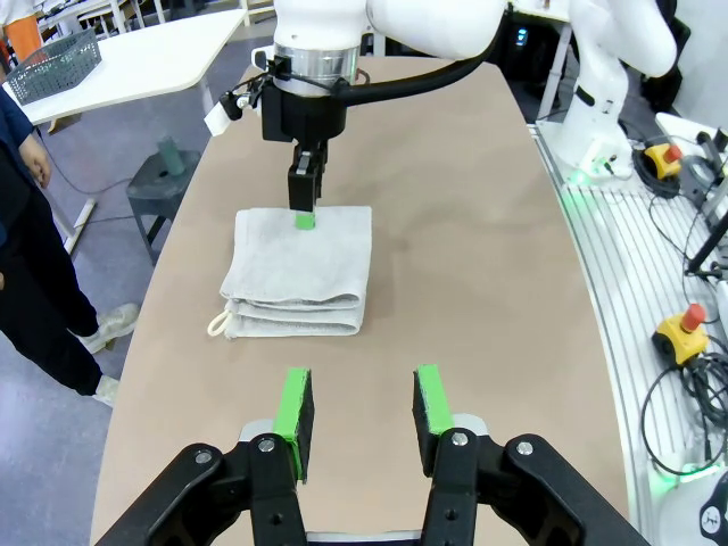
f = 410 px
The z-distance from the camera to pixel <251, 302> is 0.496 meters.
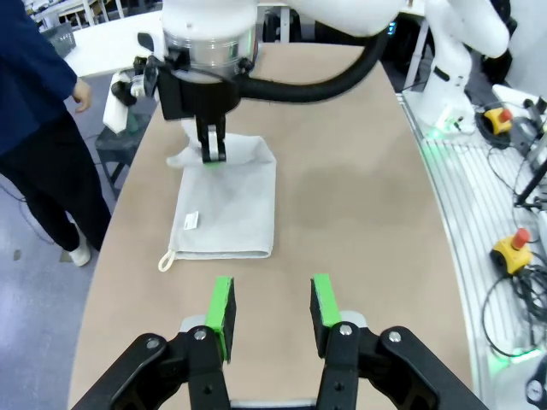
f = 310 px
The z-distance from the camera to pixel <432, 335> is 0.387 meters.
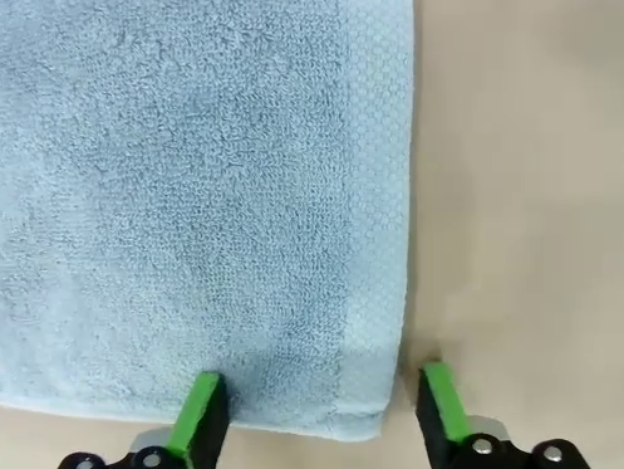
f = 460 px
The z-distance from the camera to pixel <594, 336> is 0.140 meters.
